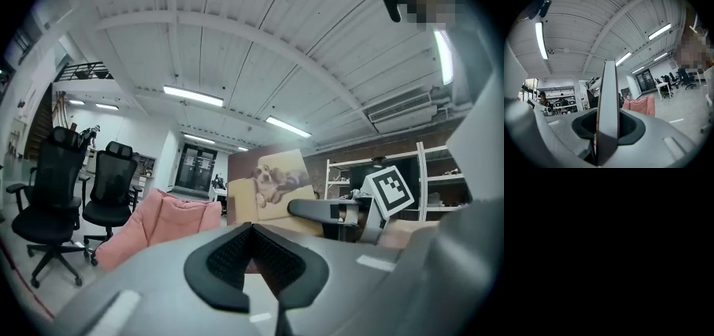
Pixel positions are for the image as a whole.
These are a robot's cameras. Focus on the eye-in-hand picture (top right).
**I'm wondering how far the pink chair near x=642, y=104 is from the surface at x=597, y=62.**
273 cm

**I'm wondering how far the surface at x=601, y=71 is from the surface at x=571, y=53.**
237 cm

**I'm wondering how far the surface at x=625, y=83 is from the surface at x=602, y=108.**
453 cm

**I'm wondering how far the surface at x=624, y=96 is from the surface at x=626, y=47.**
348 cm

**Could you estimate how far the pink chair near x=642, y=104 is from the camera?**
Its depth is about 75 cm.

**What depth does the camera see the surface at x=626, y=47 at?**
It's 201 cm away.

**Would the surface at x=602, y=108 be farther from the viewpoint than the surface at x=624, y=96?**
No

